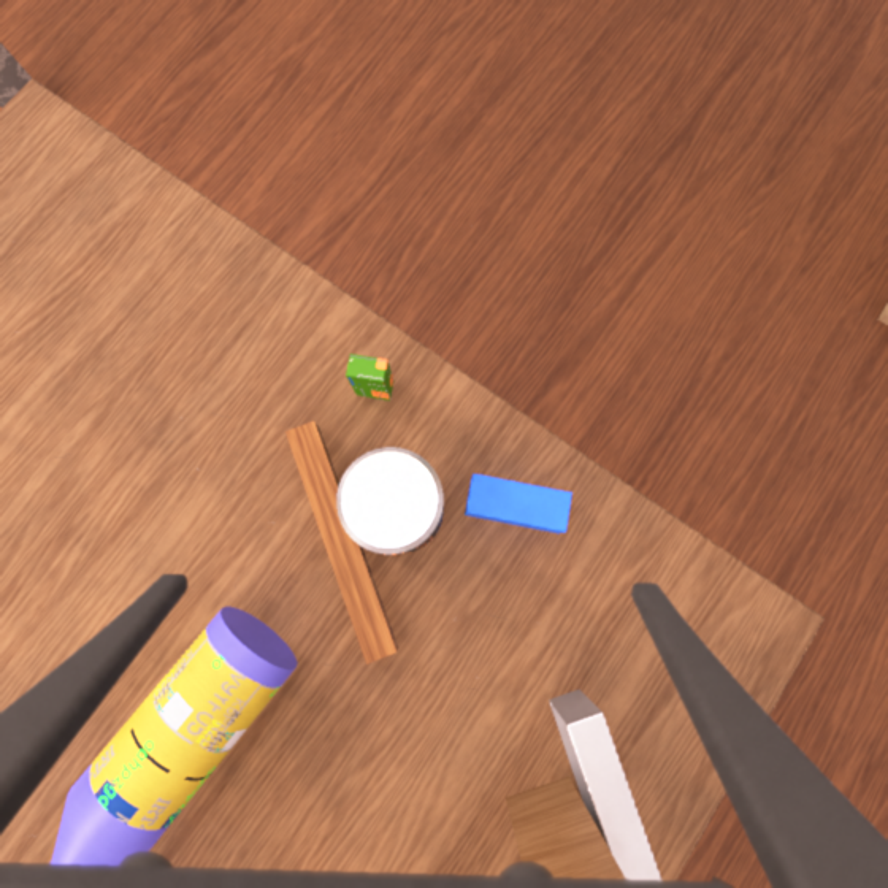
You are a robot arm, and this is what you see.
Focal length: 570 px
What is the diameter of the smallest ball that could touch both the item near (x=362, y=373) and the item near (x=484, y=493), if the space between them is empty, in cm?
10
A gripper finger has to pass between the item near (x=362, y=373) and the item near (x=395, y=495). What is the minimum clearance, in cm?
6
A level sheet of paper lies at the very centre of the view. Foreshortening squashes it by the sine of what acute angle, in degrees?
79
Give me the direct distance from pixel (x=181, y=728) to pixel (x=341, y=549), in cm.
16
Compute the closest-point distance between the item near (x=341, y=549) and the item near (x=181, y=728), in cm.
5
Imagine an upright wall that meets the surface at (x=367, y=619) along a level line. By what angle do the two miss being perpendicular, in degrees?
0
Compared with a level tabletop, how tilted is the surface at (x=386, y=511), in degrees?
0
